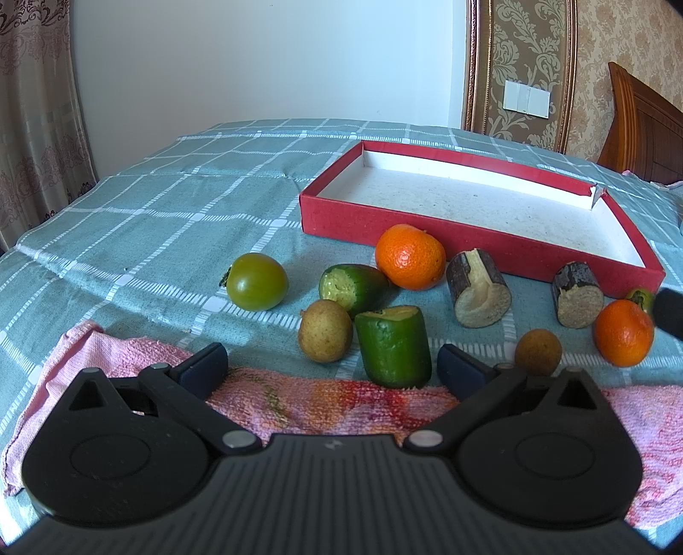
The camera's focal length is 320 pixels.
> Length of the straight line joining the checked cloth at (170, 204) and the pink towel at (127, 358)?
About 22.9 cm.
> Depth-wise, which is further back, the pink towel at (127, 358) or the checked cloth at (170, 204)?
The checked cloth.
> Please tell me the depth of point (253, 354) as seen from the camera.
About 15.8 cm.
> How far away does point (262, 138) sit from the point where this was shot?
About 53.3 cm.
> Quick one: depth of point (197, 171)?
About 39.6 cm.
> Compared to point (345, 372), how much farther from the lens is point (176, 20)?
About 47.3 cm.
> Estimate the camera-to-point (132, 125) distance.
About 79.6 cm.
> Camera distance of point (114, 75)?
About 68.4 cm.
